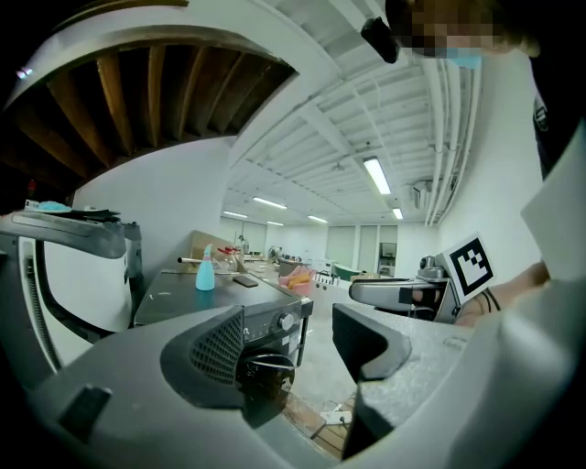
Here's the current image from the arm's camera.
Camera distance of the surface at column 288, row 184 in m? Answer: 3.64 m.
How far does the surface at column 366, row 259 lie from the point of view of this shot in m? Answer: 5.09 m.
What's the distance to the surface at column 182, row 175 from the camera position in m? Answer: 1.35 m.
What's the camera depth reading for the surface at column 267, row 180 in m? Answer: 3.55 m.
